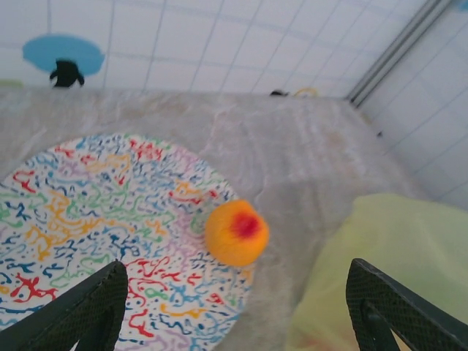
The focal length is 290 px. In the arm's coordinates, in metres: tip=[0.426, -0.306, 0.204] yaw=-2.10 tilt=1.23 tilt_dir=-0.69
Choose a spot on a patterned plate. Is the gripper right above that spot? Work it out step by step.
Patterned plate: at (88, 212)
Going straight down, the gripper lands: below the image
Gap right in the image ≈ -0.077 m
Gap up in the image ≈ 0.120 m
Image right, in the arm's axes = (cos(yaw), sin(yaw)) = (cos(-2.10), sin(-2.10)) = (-0.505, -0.863)
Image up, in the arm's axes = (-sin(yaw), cos(yaw)) = (0.863, -0.505)
Move = gap right × image right + gap up × image up = -0.077 × (-0.505, -0.863) + 0.120 × (0.863, -0.505) = (0.142, 0.006) m
Target = tip + move = (0.426, -0.306) + (0.142, 0.006) = (0.568, -0.300) m
Distance to move = √(0.142² + 0.006²) = 0.142 m
Lined up (within 0.02 m)? 0.142 ≥ 0.02, so no
